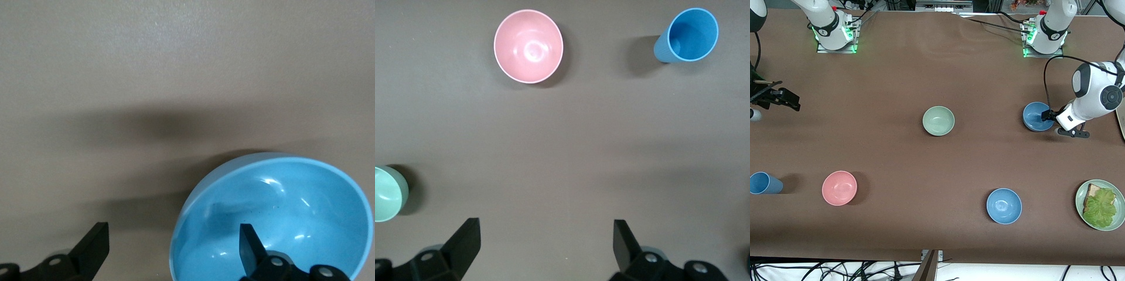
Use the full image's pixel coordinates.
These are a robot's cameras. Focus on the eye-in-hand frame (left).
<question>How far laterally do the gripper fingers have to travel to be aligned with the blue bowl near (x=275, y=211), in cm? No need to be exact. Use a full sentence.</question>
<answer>In the left-right direction, the blue bowl near (x=275, y=211) is displaced from the claw by 8 cm to the right.</answer>
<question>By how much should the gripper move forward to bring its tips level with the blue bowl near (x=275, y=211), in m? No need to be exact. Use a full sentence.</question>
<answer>In the gripper's forward direction, the gap from the tips to the blue bowl near (x=275, y=211) measures 0.02 m.</answer>
